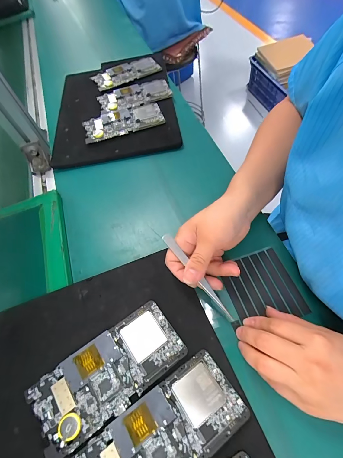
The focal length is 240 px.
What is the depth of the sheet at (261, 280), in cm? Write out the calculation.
Edge pixels: (268, 247), (300, 317)
True size across the view ≈ 9.9 cm
Size in pixels = √((300 - 268)² + (317 - 247)²) = 77 px
Depth = focal length × true size / size in pixels = 240 × 9.9 / 77 = 30.9 cm
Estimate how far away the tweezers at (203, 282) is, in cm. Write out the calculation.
Edge pixels: (165, 235), (233, 322)
True size across the view ≈ 13.1 cm
Size in pixels = √((233 - 165)² + (322 - 235)²) = 110 px
Depth = focal length × true size / size in pixels = 240 × 13.1 / 110 = 28.6 cm
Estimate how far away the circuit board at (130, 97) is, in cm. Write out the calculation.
Edge pixels: (99, 104), (169, 86)
True size across the view ≈ 16.1 cm
Size in pixels = √((169 - 99)² + (104 - 86)²) = 72 px
Depth = focal length × true size / size in pixels = 240 × 16.1 / 72 = 53.7 cm
